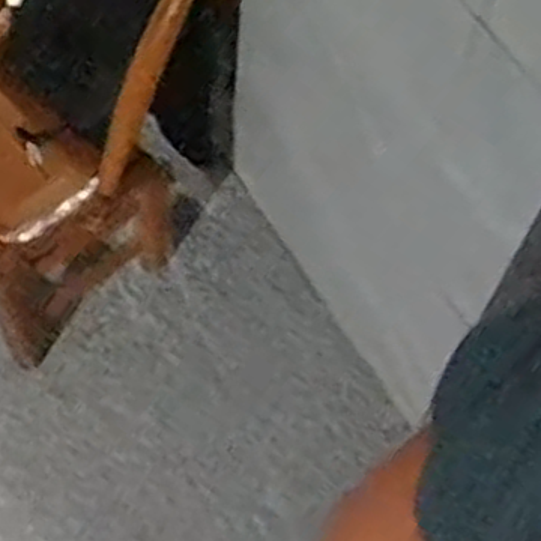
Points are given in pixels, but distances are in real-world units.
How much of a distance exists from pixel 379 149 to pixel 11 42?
548mm

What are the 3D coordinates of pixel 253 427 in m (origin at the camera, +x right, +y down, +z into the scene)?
(-0.026, 0.229, 1.561)

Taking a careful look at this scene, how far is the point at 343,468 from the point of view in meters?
1.53

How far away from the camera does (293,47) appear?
1245 mm

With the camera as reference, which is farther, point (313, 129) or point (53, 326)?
point (53, 326)

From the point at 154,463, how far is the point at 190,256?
0.33 metres

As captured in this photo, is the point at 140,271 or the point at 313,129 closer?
the point at 313,129

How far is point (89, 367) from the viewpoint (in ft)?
5.20

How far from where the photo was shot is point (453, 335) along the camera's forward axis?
47.85 inches

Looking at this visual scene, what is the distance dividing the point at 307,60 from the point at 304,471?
0.62 m

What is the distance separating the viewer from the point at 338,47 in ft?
3.77

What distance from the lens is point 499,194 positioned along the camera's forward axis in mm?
987

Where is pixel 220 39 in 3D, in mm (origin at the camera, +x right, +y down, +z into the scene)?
(-66, -304, 1359)

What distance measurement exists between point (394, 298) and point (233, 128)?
0.34 m

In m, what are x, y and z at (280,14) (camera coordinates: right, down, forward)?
(0.013, -0.304, 1.223)

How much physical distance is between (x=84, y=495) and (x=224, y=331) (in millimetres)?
316

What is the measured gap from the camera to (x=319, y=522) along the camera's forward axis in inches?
59.09

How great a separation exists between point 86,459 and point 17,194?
0.40 meters

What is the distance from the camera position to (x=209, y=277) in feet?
5.37

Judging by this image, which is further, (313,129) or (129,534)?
(129,534)

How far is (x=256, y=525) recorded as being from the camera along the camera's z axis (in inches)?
59.26
